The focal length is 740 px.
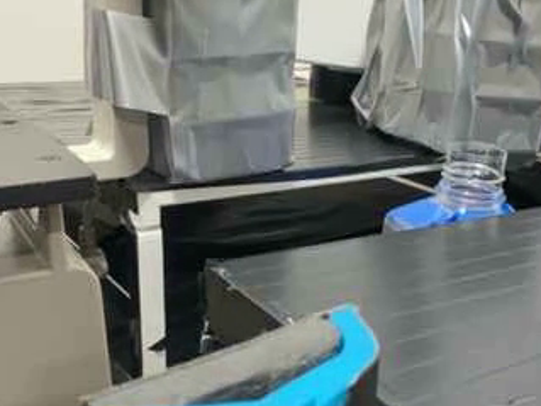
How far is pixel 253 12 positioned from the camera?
0.424 meters

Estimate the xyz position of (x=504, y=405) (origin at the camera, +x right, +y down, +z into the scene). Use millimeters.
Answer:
(67, 58, 212)

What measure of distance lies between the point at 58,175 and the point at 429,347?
0.194 m

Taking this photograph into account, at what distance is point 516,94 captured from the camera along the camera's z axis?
20.11 inches

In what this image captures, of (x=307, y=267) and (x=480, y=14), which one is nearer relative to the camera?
(x=307, y=267)

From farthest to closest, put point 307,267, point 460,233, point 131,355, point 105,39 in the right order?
point 131,355
point 105,39
point 460,233
point 307,267

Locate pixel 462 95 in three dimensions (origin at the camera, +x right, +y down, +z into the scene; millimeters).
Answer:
(127, -71, 498)

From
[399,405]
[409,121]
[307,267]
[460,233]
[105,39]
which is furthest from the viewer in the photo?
[409,121]

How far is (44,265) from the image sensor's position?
39.1 centimetres

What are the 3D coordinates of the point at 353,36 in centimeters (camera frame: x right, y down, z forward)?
(7.5, -15.0, 67.7)

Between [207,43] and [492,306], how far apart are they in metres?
0.220

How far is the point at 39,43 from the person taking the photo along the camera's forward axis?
1.076m

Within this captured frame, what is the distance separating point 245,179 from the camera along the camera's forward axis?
1.463 feet

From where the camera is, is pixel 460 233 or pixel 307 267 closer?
pixel 307 267

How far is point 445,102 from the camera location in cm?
50.6

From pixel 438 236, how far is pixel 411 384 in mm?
141

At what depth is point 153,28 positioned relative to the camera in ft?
1.320

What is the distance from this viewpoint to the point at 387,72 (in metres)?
0.567

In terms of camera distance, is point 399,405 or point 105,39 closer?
point 399,405

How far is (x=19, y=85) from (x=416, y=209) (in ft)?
1.808

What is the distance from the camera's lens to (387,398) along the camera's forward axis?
8.45 inches

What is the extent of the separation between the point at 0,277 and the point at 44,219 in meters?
0.037

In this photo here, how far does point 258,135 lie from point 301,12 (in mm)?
324
